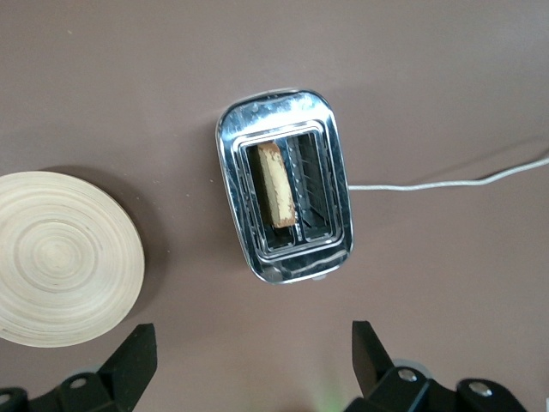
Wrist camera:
Prompt: Give me the range from the camera to the toaster. (Unit: millimetres)
Response: 402 mm

Prompt: Please tell me how long the toaster is. (Unit: millimetres)
Response: 247 mm

Prompt: will need to grip the toaster, how wide is it
(Unit: millimetres)
Response: 156 mm

